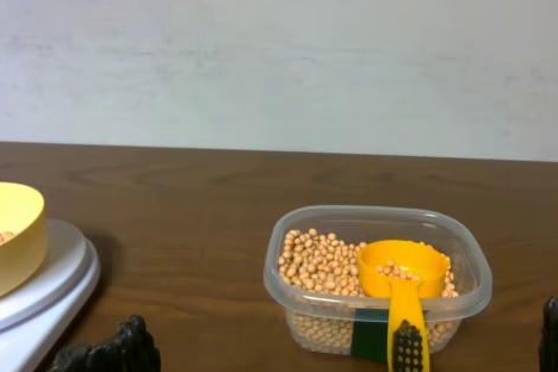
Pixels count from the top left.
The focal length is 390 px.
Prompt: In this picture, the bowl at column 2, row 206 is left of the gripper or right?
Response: left

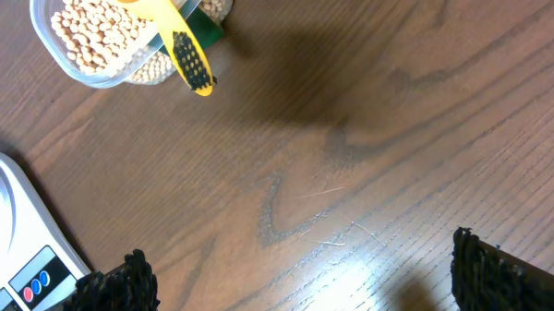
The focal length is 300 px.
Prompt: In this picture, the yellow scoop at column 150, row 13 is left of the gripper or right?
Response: left

